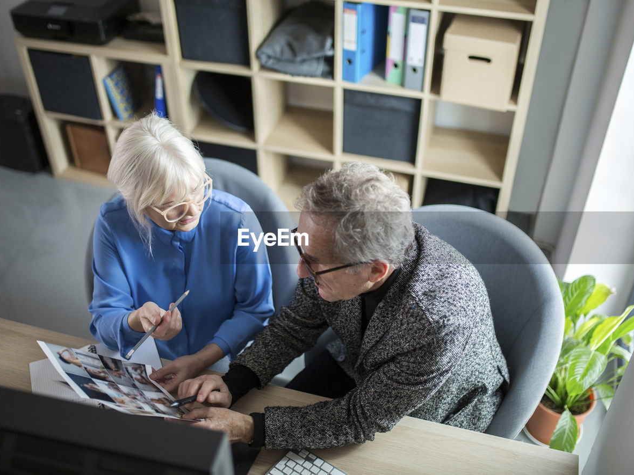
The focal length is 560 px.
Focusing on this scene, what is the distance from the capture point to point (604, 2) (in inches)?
85.7

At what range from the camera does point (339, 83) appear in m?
2.56

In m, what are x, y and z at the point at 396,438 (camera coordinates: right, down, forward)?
(0.16, 0.41, 1.14)

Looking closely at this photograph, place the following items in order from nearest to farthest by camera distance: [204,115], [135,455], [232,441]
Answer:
[135,455] → [232,441] → [204,115]

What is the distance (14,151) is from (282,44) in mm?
1867

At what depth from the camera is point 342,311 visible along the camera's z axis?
4.41 feet

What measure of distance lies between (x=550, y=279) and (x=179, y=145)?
96cm

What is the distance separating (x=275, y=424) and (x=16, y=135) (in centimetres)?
291

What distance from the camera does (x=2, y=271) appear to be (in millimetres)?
2764

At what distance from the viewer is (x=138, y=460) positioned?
0.51 meters

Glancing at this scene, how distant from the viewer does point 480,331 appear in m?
1.19

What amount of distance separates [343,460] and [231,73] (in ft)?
7.48

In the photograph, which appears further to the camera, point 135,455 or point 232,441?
point 232,441

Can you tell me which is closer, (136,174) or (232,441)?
(232,441)

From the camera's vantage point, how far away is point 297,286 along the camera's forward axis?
4.73 ft

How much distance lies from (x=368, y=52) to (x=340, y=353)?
4.99 feet

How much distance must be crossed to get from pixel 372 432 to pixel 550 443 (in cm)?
81

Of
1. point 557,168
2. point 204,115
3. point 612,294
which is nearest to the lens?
point 612,294

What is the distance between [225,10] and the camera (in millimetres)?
2548

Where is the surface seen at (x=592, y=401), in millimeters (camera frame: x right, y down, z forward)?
(926, 550, 1869)

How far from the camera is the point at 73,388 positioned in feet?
3.51

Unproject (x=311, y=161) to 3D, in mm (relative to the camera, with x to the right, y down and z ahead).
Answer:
(-33, -441, 3264)
